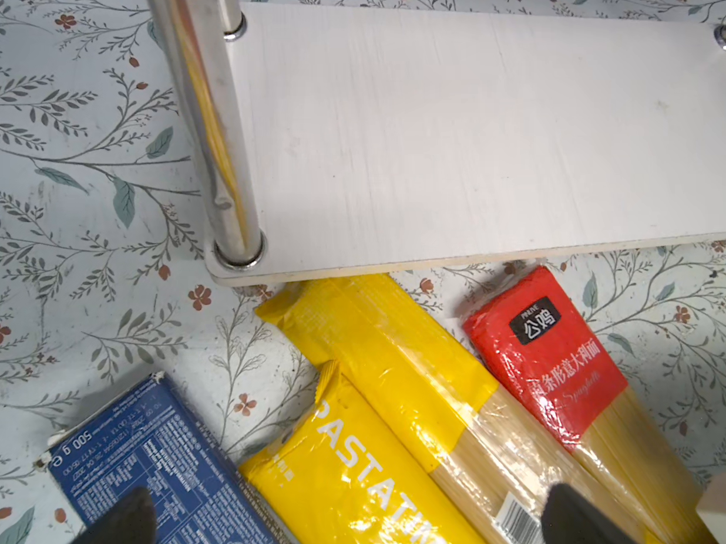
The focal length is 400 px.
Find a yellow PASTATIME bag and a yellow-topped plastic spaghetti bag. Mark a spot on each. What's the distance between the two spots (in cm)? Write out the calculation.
Yellow PASTATIME bag: pixel (389, 539), depth ≈ 23.9 cm
Yellow-topped plastic spaghetti bag: pixel (491, 456), depth ≈ 26.3 cm
Difference across the image ≈ 7.9 cm
Depth difference = 26.3 - 23.9 = 2.4 cm
Total distance = sqrt(difference across the image^2 + depth difference^2) = sqrt(7.9^2 + 2.4^2) = 8.3 cm
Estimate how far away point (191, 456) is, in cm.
22.9
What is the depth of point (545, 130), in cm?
30.3
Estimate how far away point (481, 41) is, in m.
0.318
